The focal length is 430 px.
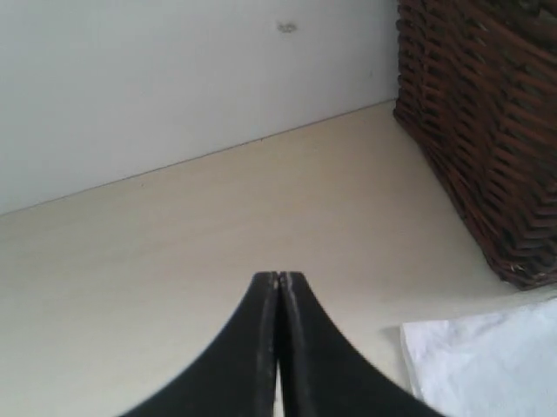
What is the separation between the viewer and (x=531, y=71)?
233mm

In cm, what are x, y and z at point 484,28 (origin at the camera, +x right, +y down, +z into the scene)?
(12.8, -9.9, 26.6)

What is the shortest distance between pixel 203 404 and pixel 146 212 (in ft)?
1.322

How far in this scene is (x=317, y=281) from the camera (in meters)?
0.367

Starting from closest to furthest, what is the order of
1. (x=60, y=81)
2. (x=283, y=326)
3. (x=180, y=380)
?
(x=180, y=380) < (x=283, y=326) < (x=60, y=81)

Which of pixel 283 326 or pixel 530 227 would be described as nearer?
pixel 283 326

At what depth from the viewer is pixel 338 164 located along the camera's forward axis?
444 millimetres

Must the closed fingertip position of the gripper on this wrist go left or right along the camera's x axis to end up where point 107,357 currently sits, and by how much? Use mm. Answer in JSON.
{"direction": "left", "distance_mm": 140}

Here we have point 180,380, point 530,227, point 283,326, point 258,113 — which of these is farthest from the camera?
point 258,113

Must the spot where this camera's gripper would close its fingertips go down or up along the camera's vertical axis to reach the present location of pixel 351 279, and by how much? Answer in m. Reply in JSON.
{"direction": "down", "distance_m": 0.045}

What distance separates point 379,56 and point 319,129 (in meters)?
0.098

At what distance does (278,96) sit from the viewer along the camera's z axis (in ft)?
1.449

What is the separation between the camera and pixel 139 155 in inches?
17.95

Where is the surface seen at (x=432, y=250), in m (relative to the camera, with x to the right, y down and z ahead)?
(0.133, 0.053, 0.369)

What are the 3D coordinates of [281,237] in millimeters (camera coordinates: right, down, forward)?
(5, 45, 400)

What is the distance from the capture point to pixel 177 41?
0.363 metres

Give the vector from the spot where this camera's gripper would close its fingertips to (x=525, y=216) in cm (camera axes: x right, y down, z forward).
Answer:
(16.1, -1.4, 16.3)

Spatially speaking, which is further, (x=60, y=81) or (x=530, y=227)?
(x=60, y=81)

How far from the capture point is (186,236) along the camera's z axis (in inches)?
16.41

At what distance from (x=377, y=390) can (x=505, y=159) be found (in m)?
0.258

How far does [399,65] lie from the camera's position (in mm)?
422

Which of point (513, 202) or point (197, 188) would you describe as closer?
point (513, 202)

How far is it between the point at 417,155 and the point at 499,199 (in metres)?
0.134

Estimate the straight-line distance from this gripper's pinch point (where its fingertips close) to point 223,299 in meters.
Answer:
0.263

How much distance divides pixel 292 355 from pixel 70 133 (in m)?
0.398

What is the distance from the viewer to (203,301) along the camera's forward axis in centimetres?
37.2

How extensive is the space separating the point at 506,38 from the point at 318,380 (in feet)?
0.803
